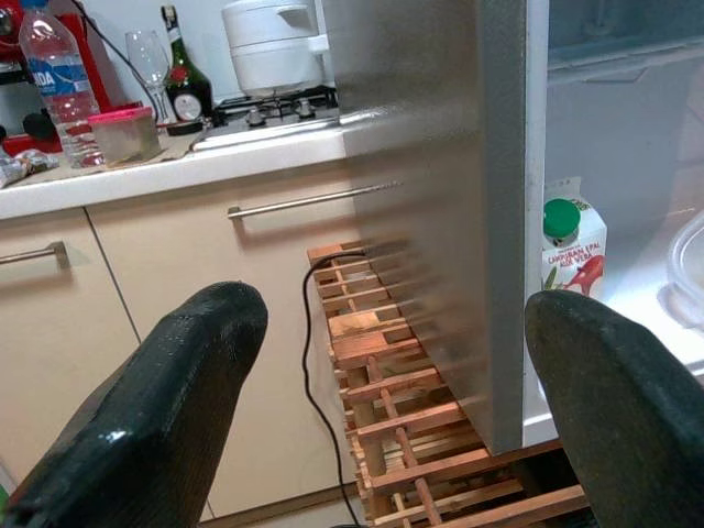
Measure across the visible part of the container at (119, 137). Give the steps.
Real size ≈ 8.0 cm
Edge pixels: (98, 142), (155, 130)
Apparent size = √((155 - 98)² + (142 - 130)²) = 58 px
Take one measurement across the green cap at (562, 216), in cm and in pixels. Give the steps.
Real size ≈ 2.9 cm
Edge pixels: (562, 199), (562, 238)
Apparent size = 238 - 199 = 39 px
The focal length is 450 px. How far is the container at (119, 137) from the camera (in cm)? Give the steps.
Distance = focal length × real size / apparent size = 450 × 8.0 / 58 = 62.1 cm
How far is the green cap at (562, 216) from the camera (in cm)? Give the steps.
Distance = focal length × real size / apparent size = 450 × 2.9 / 39 = 33.5 cm
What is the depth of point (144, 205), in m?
0.635
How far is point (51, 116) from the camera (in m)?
0.639
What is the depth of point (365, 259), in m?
0.662
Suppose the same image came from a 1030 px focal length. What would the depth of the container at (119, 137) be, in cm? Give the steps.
Distance = focal length × real size / apparent size = 1030 × 8.0 / 58 = 142.1 cm
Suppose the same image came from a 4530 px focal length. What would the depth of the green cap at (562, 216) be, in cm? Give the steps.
Distance = focal length × real size / apparent size = 4530 × 2.9 / 39 = 336.8 cm
